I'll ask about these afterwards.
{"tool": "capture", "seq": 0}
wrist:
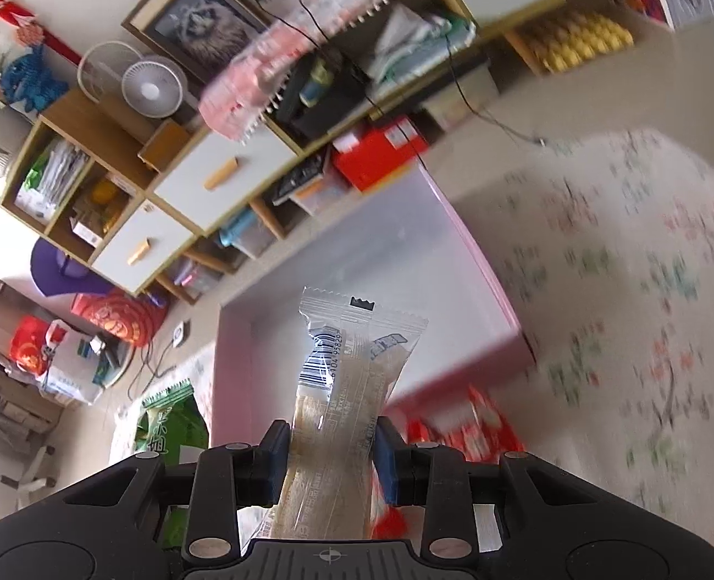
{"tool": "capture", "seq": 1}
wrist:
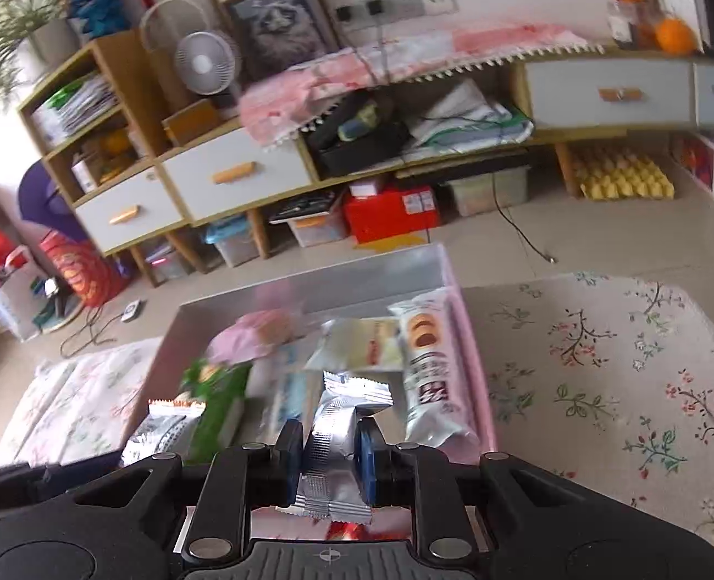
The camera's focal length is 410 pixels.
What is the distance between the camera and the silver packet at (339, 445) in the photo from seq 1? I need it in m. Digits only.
0.123
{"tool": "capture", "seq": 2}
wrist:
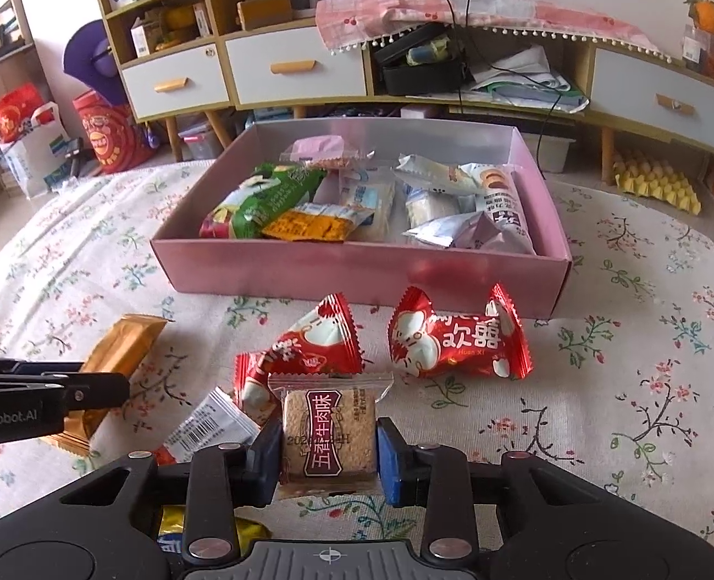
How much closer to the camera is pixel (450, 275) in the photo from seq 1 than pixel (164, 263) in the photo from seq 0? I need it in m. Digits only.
0.874
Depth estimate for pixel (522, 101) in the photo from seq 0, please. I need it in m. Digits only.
0.880
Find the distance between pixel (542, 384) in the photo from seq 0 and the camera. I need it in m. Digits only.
0.224
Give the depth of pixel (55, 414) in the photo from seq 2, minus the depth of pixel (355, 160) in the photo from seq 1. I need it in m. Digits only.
-0.799
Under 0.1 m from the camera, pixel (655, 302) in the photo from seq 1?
no
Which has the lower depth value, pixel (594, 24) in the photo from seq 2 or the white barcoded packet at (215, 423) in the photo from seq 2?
white barcoded packet at (215, 423) in the photo from seq 2
